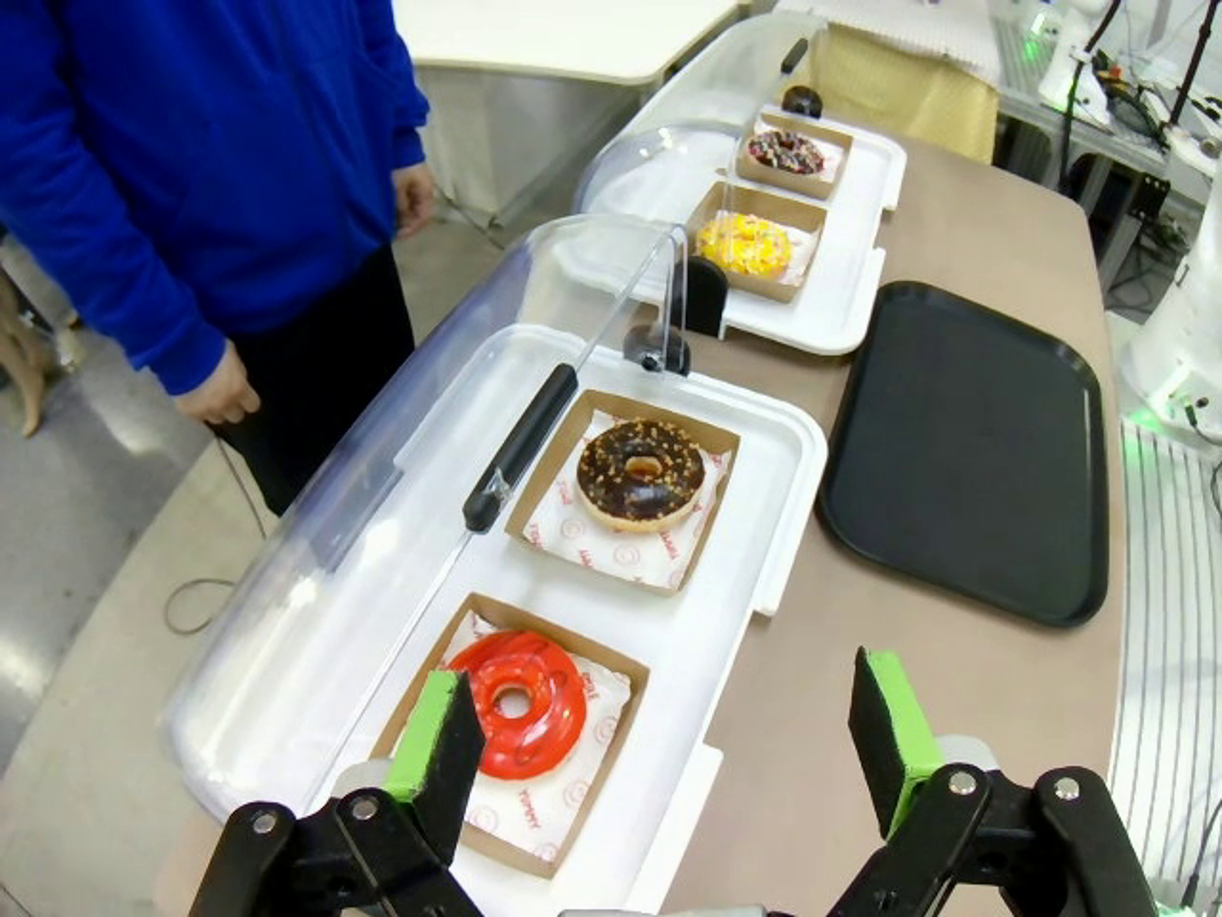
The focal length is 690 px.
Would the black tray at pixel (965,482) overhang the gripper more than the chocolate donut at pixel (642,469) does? yes
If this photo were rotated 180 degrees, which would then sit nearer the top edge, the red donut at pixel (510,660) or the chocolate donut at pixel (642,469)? the red donut
